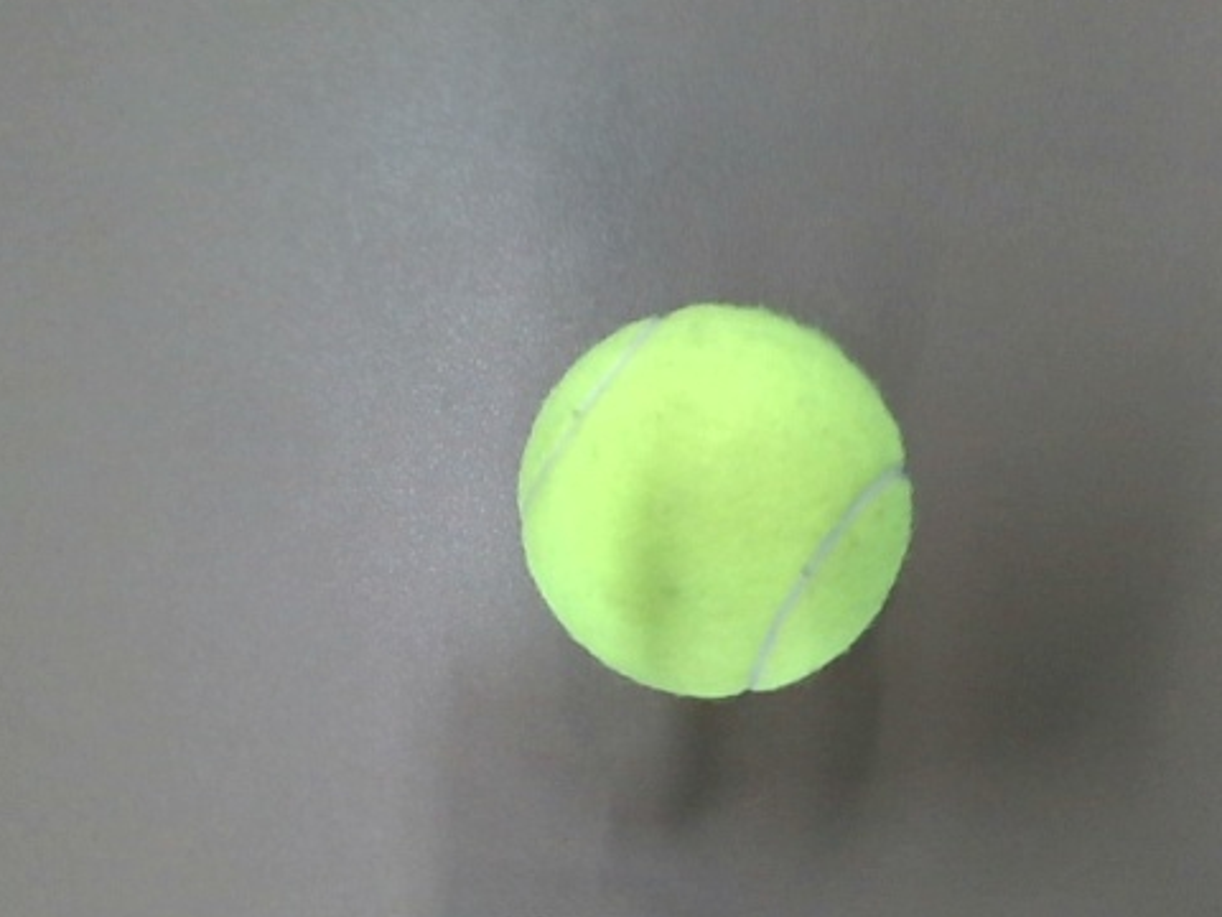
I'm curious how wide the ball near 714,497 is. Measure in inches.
Probably around 2.5 inches.
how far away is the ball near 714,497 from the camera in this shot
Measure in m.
Roughly 0.151 metres.
